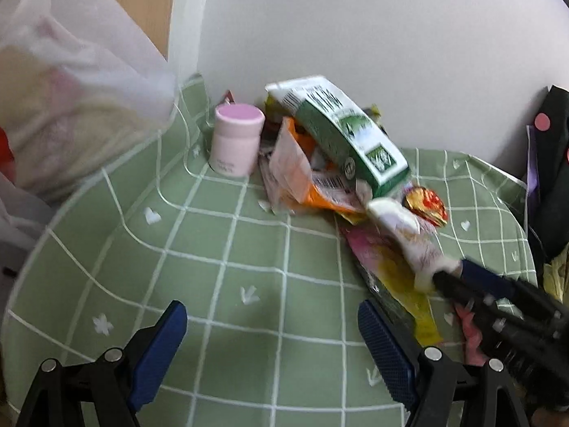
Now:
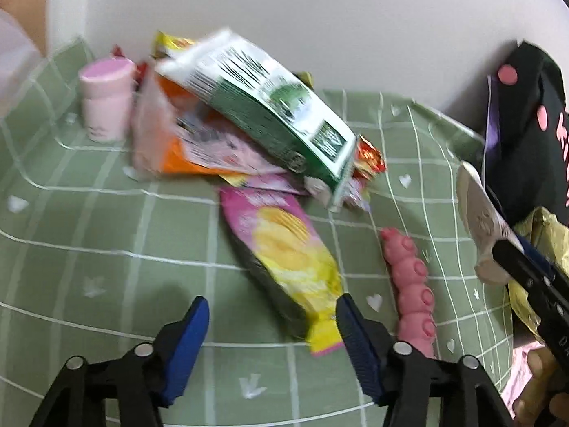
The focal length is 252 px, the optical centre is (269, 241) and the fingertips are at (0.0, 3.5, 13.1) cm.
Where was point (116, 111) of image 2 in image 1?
[247, 151]
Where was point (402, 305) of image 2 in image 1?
[468, 328]
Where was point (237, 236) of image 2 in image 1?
[360, 264]
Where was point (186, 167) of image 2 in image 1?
[322, 202]
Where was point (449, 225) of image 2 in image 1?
[499, 262]
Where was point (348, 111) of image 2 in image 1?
[420, 166]
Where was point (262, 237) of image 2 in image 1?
[377, 266]
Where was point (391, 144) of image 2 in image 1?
[454, 194]
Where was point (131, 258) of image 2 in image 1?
[280, 274]
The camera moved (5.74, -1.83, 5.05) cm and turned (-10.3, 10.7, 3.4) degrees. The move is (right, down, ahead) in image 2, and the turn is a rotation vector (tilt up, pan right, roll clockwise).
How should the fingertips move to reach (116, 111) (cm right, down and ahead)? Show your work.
In image 1: (247, 151)
Lens distortion: too large to triangulate
Depth ≈ 16.0 cm
Right of the camera ≈ -12.8 cm
Down from the camera ≈ -10.8 cm
Offset = (right, down, depth) - fingertips = (-12.8, -10.8, 16.0) - (0.0, 3.5, 13.1) = (-12.8, -14.3, 2.9) cm
Between the fingers? no
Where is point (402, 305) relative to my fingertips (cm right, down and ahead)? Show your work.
In image 1: (468, 328)
Lens distortion: too large to triangulate
Depth ≈ 17.7 cm
Right of the camera ≈ 10.7 cm
Down from the camera ≈ 5.2 cm
Offset = (right, down, depth) - fingertips = (10.7, 5.2, 17.7) - (0.0, 3.5, 13.1) = (10.7, 1.7, 4.6) cm
Between the fingers? no
